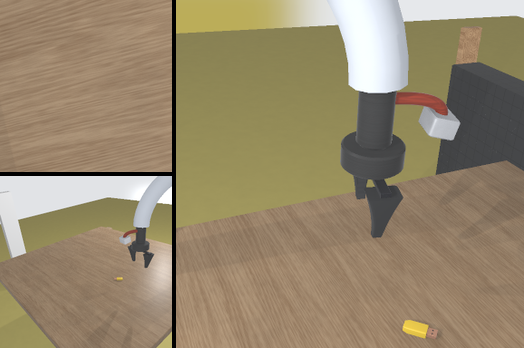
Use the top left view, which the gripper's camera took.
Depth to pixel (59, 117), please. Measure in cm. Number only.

24.6

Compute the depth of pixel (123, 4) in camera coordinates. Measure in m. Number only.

0.223

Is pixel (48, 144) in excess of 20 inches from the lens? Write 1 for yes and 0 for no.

0

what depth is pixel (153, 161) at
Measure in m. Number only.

0.236

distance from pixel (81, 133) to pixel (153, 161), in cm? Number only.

6.2

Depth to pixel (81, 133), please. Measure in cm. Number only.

24.5

